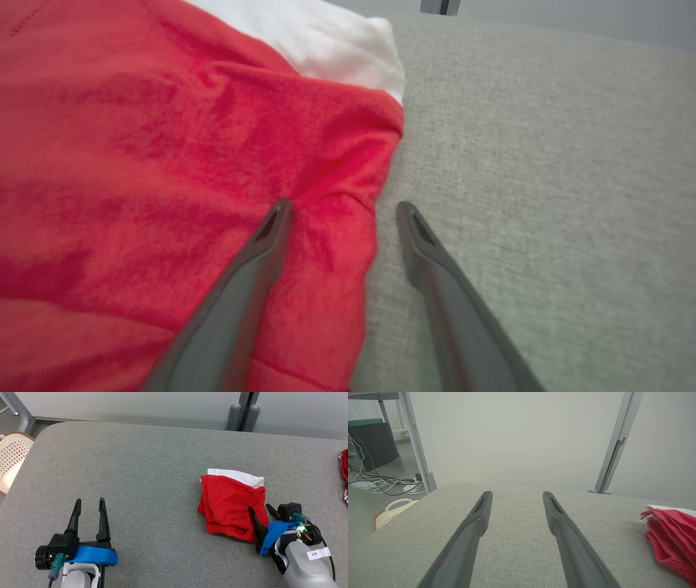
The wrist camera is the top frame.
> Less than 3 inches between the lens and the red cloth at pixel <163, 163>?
no
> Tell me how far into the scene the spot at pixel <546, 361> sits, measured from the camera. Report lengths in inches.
It's about 2.8 inches away.
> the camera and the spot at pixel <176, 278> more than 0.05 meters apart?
yes
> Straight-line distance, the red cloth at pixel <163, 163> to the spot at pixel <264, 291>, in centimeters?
Close to 6.3 centimeters.
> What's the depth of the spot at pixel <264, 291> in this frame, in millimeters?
The spot at pixel <264, 291> sits about 75 millimeters away.
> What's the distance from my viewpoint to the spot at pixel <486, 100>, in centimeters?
Maybe 13.4 centimeters.
